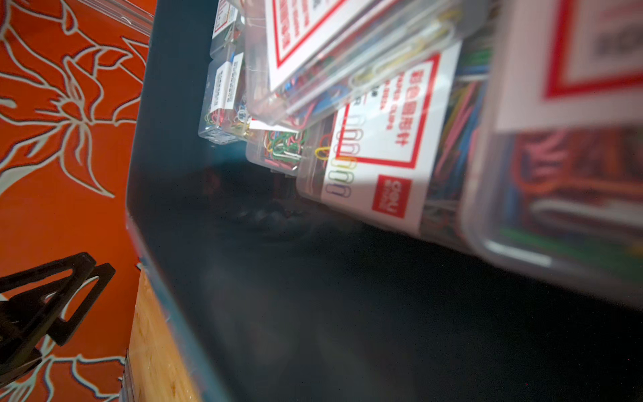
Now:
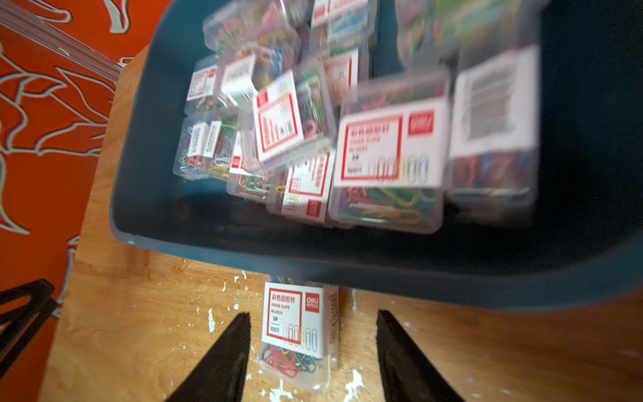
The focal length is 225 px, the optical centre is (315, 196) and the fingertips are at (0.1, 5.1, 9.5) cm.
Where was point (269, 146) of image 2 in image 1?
[290, 50]
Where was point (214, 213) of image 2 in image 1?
[252, 190]
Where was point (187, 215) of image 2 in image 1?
[218, 192]
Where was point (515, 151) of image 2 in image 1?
out of view
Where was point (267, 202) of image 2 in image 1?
[299, 177]
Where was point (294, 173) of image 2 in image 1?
[349, 117]
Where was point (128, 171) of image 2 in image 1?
[144, 130]
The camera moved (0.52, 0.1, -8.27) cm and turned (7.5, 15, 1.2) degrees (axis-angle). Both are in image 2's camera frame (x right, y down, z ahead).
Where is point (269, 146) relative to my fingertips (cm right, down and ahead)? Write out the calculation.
Match in image 1: (290, 50)
Lens distortion: small
Corrected for the turn = (290, 50) rotated by (-7.5, -15, -1.2) degrees = (229, 82)
Parallax in y = 82 − 146 = -64 px
Pixels from centre = 82 − 196 = -114 px
Depth = (focal length × move down − pixels from centre × move ahead) ÷ parallax = (225 × 0.1 − (-114) × (-8.27)) ÷ (-64) = (22.5 − 942.78) ÷ (-64) = -920.28 ÷ (-64) = 14.4 cm
Right of the camera ≈ -2.9 cm
Down from the camera ≈ -3.0 cm
Offset = (right, down, depth) − fingertips = (-2.9, -3.0, 14.4) − (0.1, 5.1, 9.5) = (-3.0, -8.1, 4.9) cm
Between the fingers? no
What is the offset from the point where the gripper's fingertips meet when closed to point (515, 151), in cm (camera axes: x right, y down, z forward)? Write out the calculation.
Match in image 1: out of view, so can't triangulate
Estimated depth ≈ 7.8 cm
Right of the camera = (x − centre x) × depth ÷ focal length = (515 − 315) × 7.8 ÷ 225 = 6.9 cm
Down from the camera = (y − centre y) × depth ÷ focal length = (151 − 196) × 7.8 ÷ 225 = -1.6 cm
Offset = (right, down, depth) − fingertips = (6.9, -1.6, 7.8) − (0.1, 5.1, 9.5) = (6.8, -6.7, -1.7) cm
Between the fingers? no
